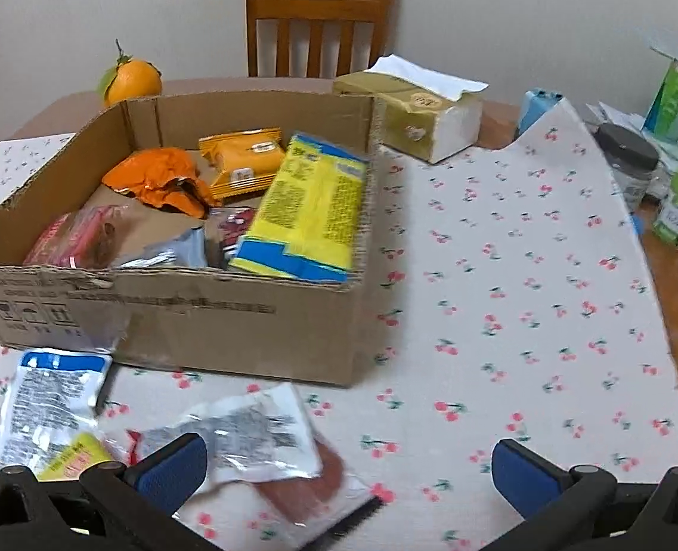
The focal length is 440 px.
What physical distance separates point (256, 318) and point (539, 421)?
0.165m

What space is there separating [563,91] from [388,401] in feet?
4.123

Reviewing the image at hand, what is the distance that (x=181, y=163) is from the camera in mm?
352

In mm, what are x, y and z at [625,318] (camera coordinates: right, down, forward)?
(215, 26, 284)

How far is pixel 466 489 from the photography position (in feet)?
0.640

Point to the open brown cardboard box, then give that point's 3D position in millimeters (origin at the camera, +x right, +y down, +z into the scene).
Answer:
(176, 316), at (-78, 18, 204)

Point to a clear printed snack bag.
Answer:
(247,436)

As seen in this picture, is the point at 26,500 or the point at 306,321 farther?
the point at 306,321

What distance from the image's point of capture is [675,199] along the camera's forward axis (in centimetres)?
34.0

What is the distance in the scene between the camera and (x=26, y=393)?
0.215 meters

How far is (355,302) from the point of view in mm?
190

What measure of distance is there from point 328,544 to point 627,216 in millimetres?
338

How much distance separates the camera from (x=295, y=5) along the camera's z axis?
999 mm

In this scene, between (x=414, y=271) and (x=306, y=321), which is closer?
(x=306, y=321)

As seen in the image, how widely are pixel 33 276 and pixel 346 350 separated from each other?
0.550ft

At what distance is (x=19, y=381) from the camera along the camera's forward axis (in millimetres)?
221

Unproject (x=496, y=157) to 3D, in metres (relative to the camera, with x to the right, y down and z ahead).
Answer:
(0.167, -0.131, 0.447)

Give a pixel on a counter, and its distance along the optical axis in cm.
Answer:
(516,299), 29.3 cm

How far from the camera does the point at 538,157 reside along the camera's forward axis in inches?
16.25
